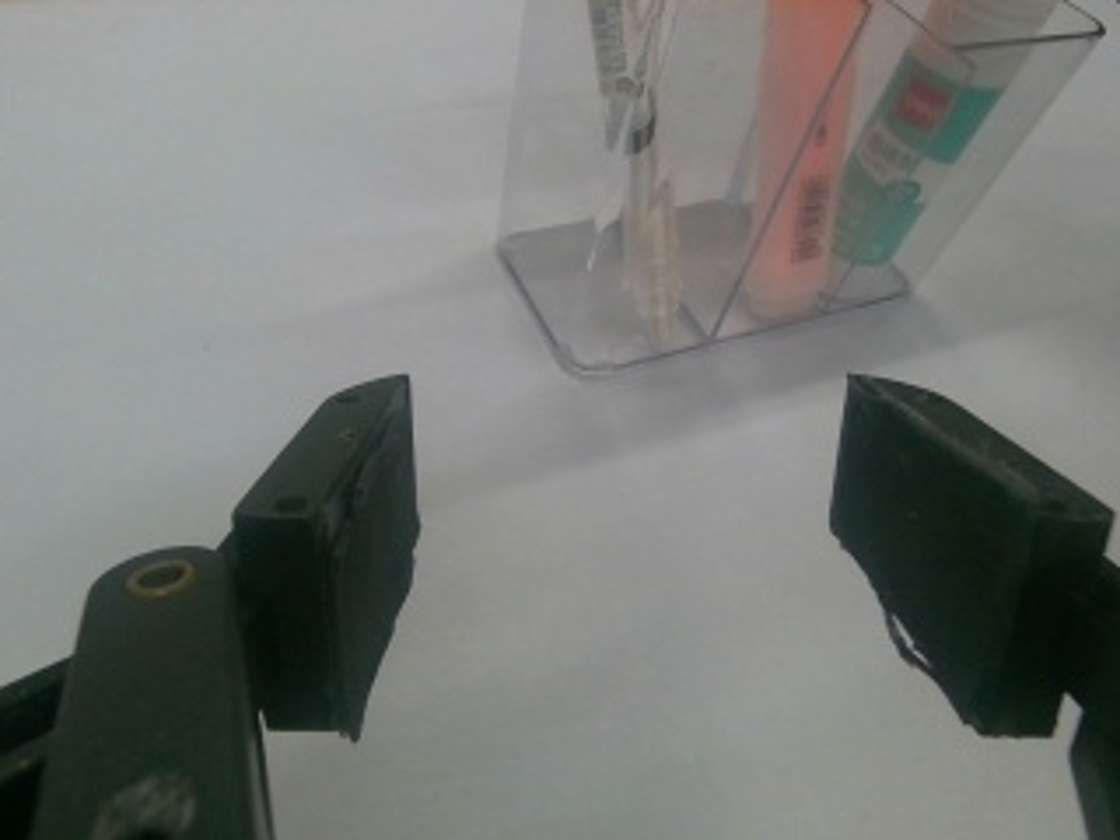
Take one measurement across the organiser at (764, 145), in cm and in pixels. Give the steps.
Real size: about 13.1 cm
Edges: (505, 187), (985, 187)
Size in pixels = 985 - 505 = 480 px
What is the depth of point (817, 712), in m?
0.157
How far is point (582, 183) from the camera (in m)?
0.173
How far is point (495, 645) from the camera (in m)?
0.156
